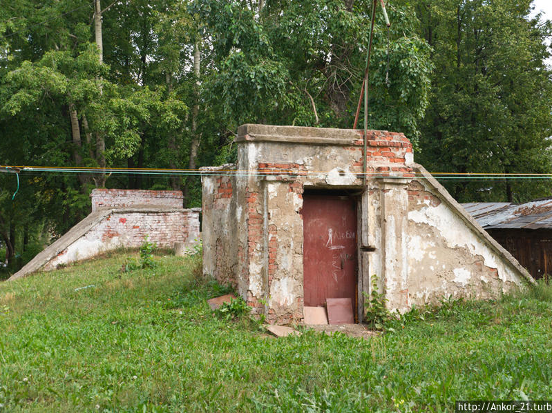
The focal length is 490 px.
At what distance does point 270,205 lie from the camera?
7.41 m

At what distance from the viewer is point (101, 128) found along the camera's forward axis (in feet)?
59.0

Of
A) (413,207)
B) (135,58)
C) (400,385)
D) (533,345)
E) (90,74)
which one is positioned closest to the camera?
(400,385)

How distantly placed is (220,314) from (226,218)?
1813mm

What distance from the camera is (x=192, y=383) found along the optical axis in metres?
4.71

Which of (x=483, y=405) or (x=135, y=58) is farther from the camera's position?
(x=135, y=58)

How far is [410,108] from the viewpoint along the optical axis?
14.9 m

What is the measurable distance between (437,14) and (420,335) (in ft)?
54.2

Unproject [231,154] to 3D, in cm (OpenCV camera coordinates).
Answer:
(-158, -182, 1708)

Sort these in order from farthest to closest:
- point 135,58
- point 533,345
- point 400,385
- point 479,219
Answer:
point 135,58 > point 479,219 > point 533,345 > point 400,385

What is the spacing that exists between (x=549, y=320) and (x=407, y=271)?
210cm

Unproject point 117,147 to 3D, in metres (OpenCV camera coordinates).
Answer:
(-6.05, -2.26, 18.50)

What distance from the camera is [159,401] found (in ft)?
14.2

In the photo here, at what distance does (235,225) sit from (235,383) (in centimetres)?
372

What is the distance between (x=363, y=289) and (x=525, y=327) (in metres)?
2.38

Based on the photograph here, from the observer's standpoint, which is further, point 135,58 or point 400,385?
point 135,58

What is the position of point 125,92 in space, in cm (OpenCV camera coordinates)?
(-622, -471, 2007)

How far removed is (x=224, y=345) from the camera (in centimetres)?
616

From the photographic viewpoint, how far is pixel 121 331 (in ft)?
22.1

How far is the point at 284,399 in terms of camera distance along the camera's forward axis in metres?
4.18

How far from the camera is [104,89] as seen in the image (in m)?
19.2

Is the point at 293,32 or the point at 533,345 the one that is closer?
the point at 533,345

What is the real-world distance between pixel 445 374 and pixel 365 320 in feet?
10.2
